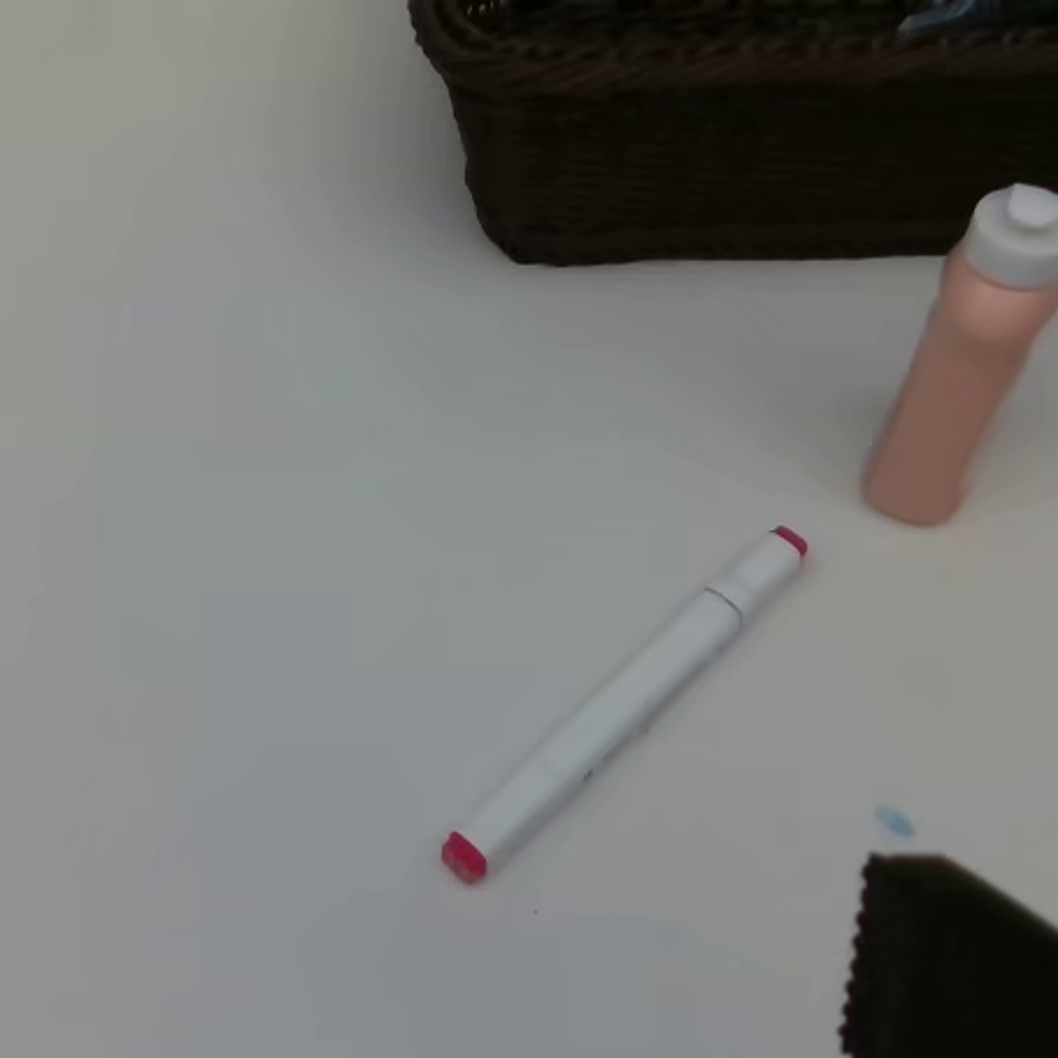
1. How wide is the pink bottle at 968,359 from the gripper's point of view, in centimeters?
2.7 centimeters
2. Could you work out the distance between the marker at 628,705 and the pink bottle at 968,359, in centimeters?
12.7 centimeters
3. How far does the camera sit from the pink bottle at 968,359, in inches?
14.7 inches
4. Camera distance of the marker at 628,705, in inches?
15.1 inches
